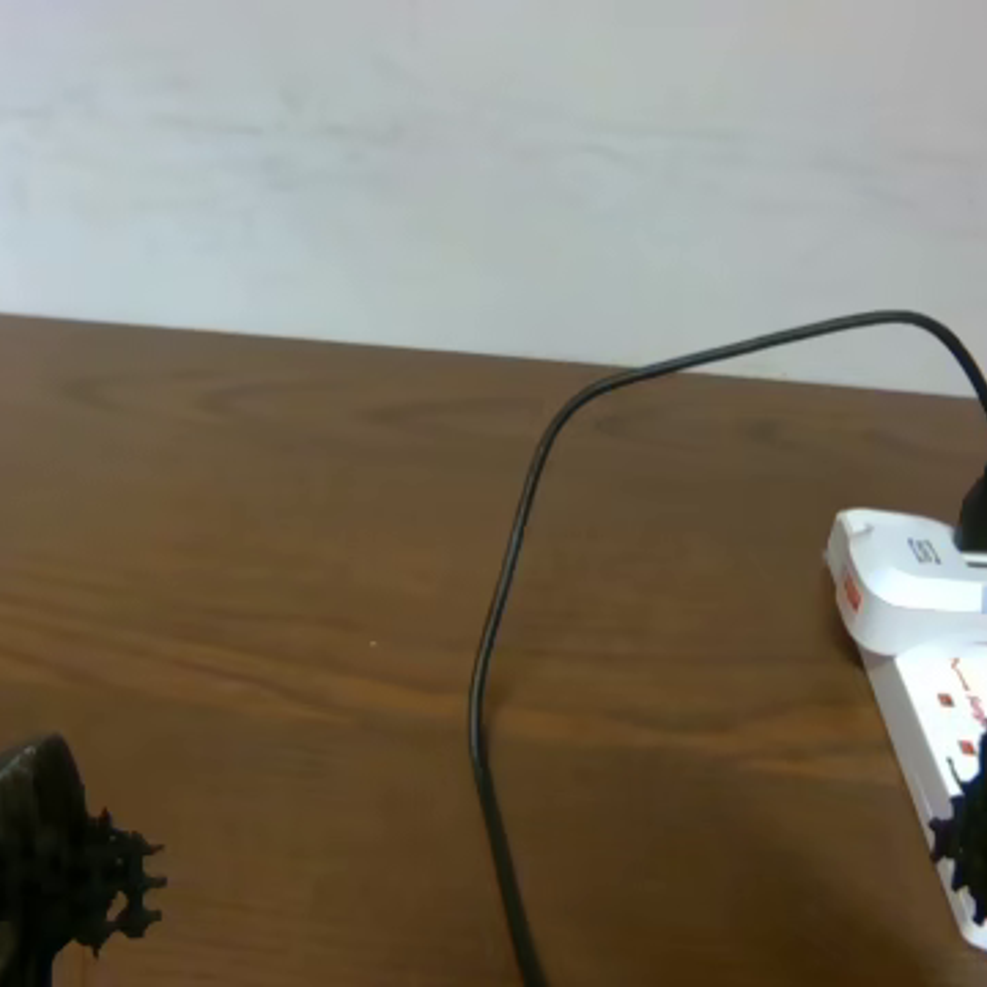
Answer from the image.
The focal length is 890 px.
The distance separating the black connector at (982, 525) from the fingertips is 29.7 cm.
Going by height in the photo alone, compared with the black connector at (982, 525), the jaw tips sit lower.
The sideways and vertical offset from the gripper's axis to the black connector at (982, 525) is 17.4 cm right and 7.9 cm down.
